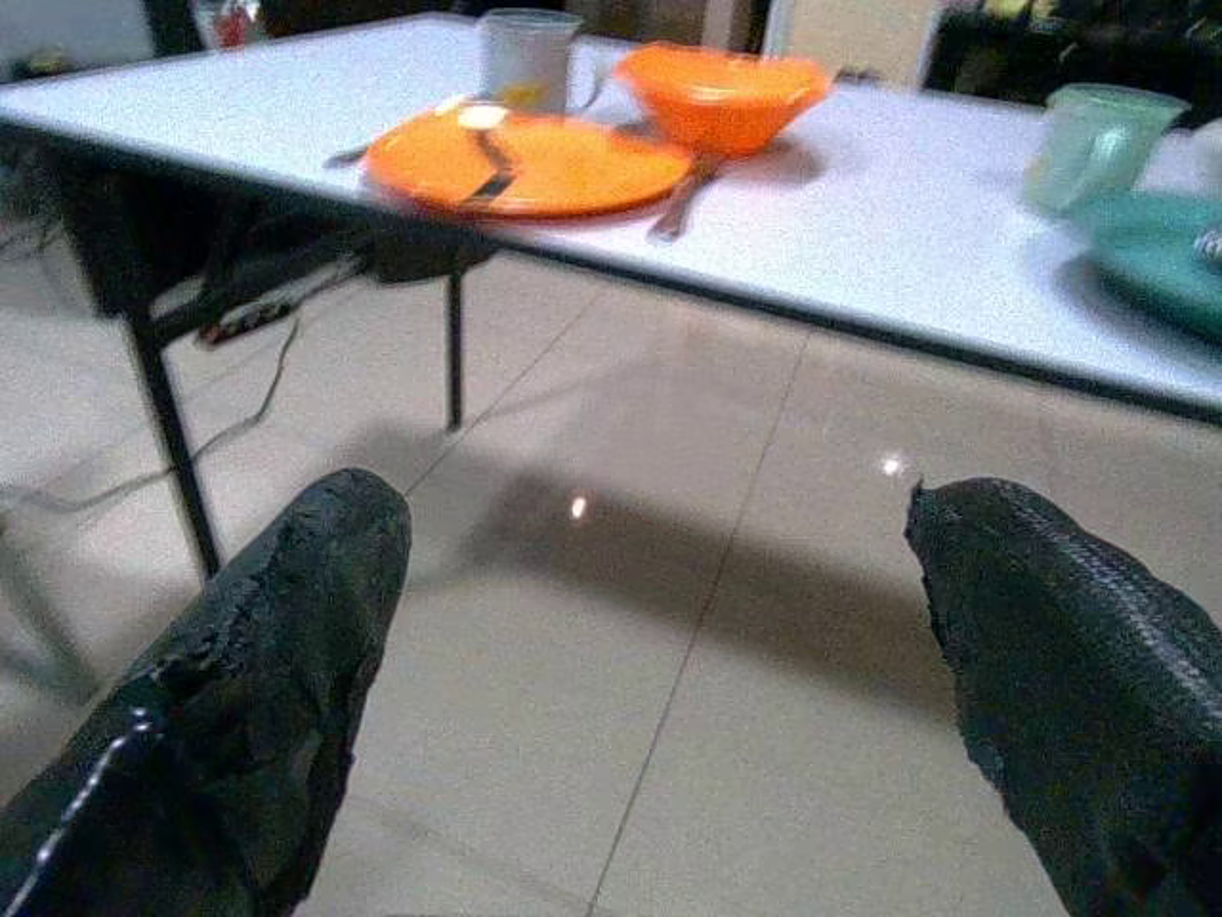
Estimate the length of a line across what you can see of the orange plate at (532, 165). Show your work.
Physical size ≈ 22.1 cm
Edges: (367, 158), (684, 172)
Apparent size = √((684 − 367)² + (172 − 158)²) = 317 px
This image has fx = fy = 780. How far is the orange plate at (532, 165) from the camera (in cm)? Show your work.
Distance = focal length × physical size / apparent size = 780 × 22.1 / 317 = 54.4 cm
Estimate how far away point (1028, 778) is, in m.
0.08
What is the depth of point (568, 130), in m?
0.62
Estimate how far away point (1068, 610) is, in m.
0.07
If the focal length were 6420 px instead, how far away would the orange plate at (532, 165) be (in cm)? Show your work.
Distance = focal length × physical size / apparent size = 6420 × 22.1 / 317 = 447.6 cm
